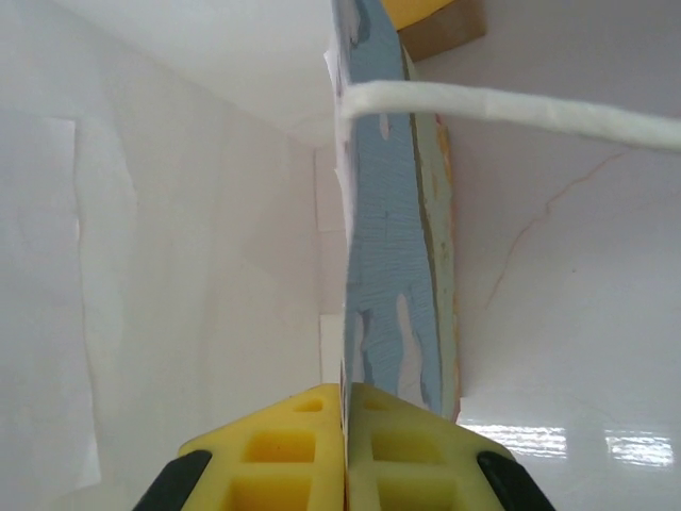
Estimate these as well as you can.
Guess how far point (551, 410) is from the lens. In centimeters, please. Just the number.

29.1

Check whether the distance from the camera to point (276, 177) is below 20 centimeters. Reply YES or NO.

NO

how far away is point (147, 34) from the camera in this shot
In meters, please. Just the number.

0.196

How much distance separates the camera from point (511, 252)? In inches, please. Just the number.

11.7

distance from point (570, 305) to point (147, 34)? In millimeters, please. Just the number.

298

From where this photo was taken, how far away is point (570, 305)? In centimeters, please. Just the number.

28.4

